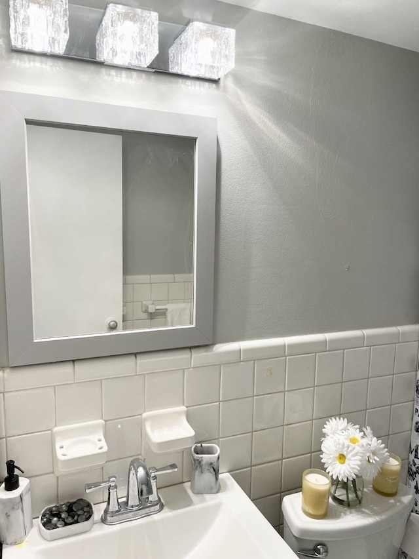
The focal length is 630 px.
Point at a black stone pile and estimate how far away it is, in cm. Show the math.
Location: (66, 514)
Edges: (40, 521), (91, 507)
Size in the image = √((91 - 40)² + (521 - 507)²) = 53 px
Real size ≈ 11.8 cm
Distance from the camera = focal length × real size / size in the image = 630 × 11.8 / 53 = 140.3 cm
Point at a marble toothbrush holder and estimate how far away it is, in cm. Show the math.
Location: (205, 468)
Edges: (203, 493), (205, 443)
Size in the image = √((205 - 203)² + (493 - 443)²) = 50 px
Real size ≈ 12.0 cm
Distance from the camera = focal length × real size / size in the image = 630 × 12.0 / 50 = 151.2 cm
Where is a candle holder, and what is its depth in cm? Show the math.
Location: (315, 493)
Edges: (315, 469), (315, 518)
Size in the image = 518 - 469 = 49 px
Real size ≈ 11.7 cm
Distance from the camera = focal length × real size / size in the image = 630 × 11.7 / 49 = 150.4 cm
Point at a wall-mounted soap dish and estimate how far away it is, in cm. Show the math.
Location: (78, 447)
Edges: (54, 462), (103, 432)
Size in the image = √((103 - 54)² + (462 - 432)²) = 57 px
Real size ≈ 13.1 cm
Distance from the camera = focal length × real size / size in the image = 630 × 13.1 / 57 = 144.8 cm
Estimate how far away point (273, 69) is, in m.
1.561
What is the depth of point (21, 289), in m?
1.359
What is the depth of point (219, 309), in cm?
157.3
